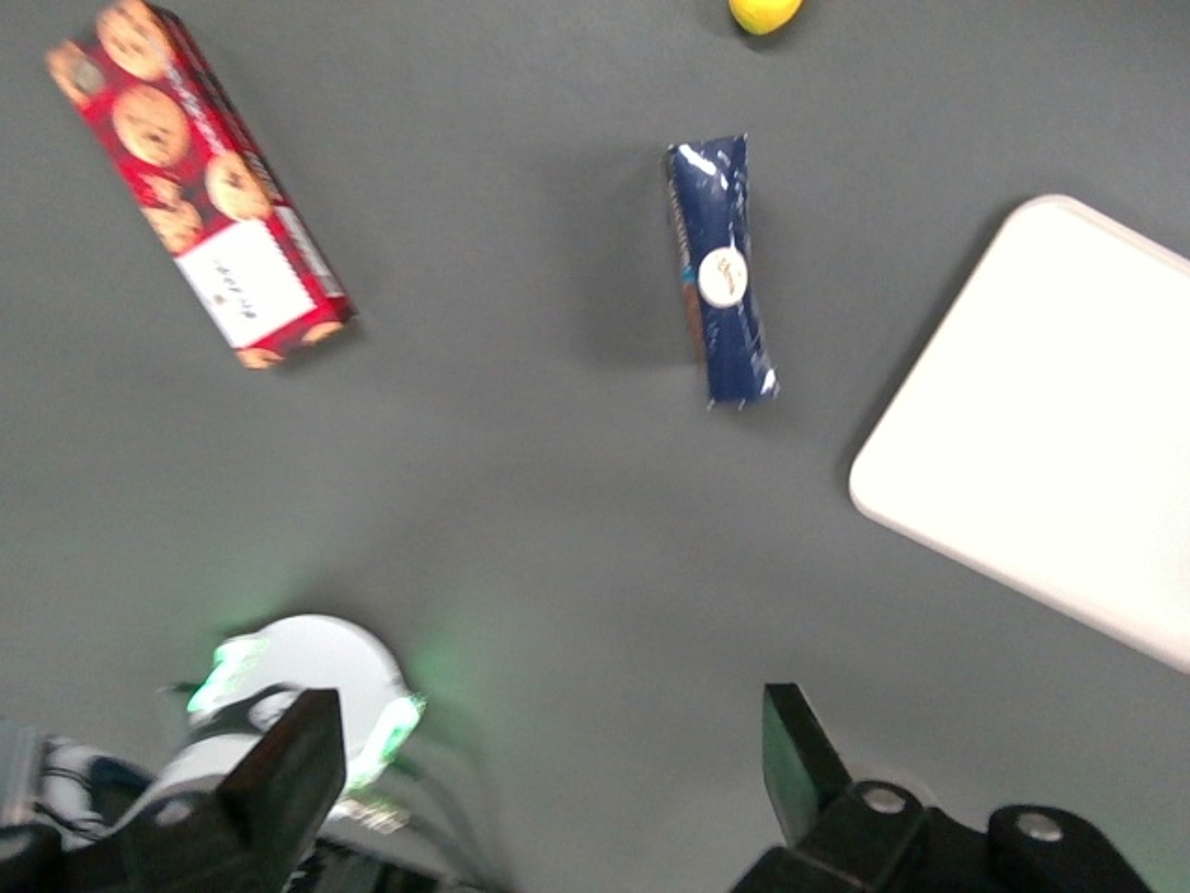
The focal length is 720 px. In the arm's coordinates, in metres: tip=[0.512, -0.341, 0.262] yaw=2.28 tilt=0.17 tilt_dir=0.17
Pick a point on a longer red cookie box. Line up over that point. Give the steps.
Longer red cookie box: pixel (199, 188)
Going straight down, the gripper lands at: (623, 374)
Error right in the picture ≈ -0.257 m
Error up in the picture ≈ 0.126 m
Picture right, in the arm's axes = (cos(yaw), sin(yaw)) = (cos(2.28), sin(2.28)) = (-0.651, 0.759)
Picture up, in the arm's axes = (-sin(yaw), cos(yaw)) = (-0.759, -0.651)
Move = error right × picture right + error up × picture up = -0.257 × (-0.651, 0.759) + 0.126 × (-0.759, -0.651) = (0.072, -0.277) m
Goal = tip + move = (0.512, -0.341) + (0.072, -0.277) = (0.584, -0.618) m
Length of the move = √(0.072² + (-0.277)²) = 0.286 m
Lined up before moving (within 0.02 m)? 0.286 ≥ 0.02, so no
